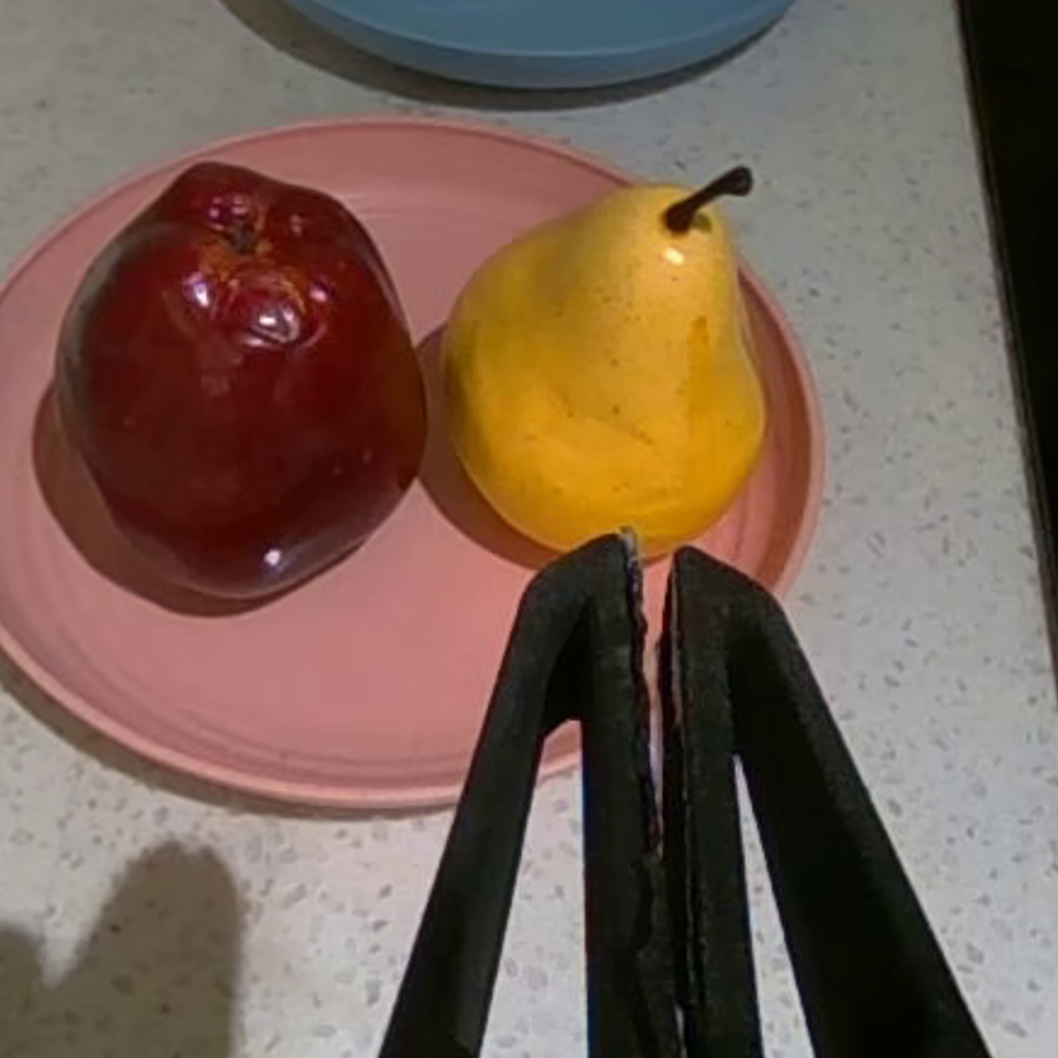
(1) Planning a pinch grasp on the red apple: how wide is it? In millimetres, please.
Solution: 74 millimetres
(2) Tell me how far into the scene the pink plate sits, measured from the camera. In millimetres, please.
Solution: 334 millimetres
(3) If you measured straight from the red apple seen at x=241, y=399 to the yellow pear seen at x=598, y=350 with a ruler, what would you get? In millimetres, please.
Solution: 71 millimetres
